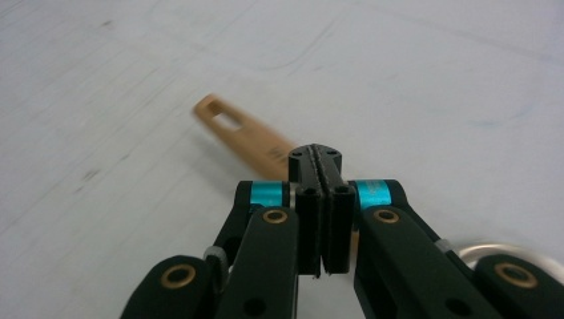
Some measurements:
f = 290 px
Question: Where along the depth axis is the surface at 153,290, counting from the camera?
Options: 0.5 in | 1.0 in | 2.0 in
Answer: 2.0 in

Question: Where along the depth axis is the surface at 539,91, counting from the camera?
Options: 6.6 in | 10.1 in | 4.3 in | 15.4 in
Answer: 6.6 in

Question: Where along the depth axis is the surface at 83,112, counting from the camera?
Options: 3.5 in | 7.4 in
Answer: 7.4 in

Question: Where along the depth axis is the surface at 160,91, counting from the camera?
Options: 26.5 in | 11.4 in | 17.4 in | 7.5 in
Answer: 7.5 in

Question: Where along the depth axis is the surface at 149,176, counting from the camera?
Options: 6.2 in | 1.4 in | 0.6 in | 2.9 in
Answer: 6.2 in

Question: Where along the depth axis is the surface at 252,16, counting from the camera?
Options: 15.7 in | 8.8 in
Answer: 8.8 in

